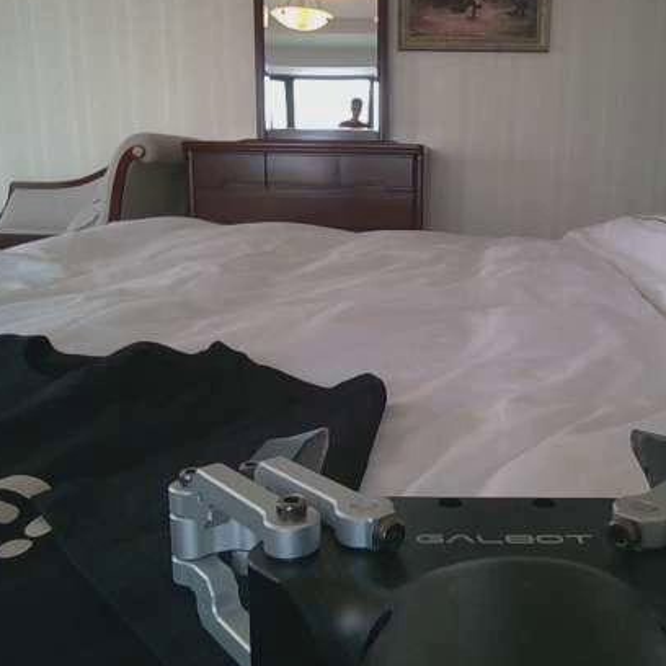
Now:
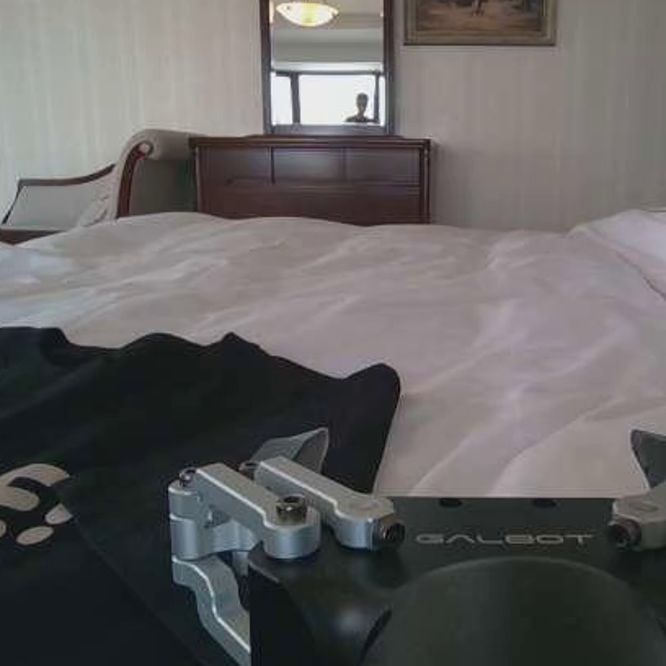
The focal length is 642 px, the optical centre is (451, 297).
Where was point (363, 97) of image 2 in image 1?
[357, 101]
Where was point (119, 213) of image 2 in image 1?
[111, 217]
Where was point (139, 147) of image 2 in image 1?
[132, 151]
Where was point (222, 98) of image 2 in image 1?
[216, 102]
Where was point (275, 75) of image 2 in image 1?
[269, 80]
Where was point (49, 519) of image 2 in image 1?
[29, 532]
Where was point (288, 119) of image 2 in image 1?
[282, 124]
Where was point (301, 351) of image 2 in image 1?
[288, 360]
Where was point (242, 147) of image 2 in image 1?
[236, 151]
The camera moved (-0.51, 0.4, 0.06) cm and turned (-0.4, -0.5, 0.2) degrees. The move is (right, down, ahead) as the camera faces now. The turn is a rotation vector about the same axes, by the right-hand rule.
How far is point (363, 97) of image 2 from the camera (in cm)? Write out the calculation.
Same point in image 1: (357, 101)
Lens distortion: small
Without the rotation = (357, 101) rotated by (0.4, 0.5, -0.2) degrees = (362, 97)
Disparity in x = 362 − 363 = -1 px, too small to triangulate
Depth by eye ≈ 338.9 cm
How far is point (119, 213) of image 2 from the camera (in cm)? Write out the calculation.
Same point in image 1: (111, 217)
Lens distortion: small
Without the rotation = (111, 217) rotated by (0.4, 0.5, -0.2) degrees = (118, 214)
Disparity in x = 118 − 119 = -1 px, too small to triangulate
Depth by eye ≈ 284.3 cm
